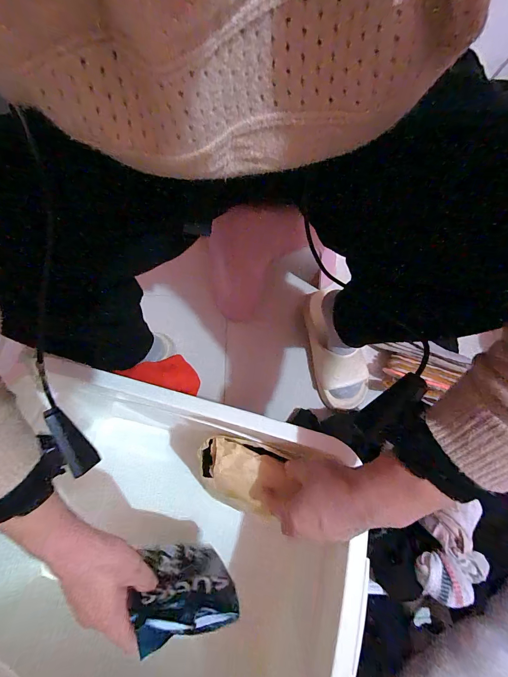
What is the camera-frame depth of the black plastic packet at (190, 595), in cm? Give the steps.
Opposite edges: (142, 549), (142, 660)
True size parallel to the image plane: about 13.2 cm
Size in pixels = 660 - 549 = 111 px
Focal length: about 320 px
Distance = focal length * true size / size in pixels = 320 * 13.2 / 111 = 38.1 cm
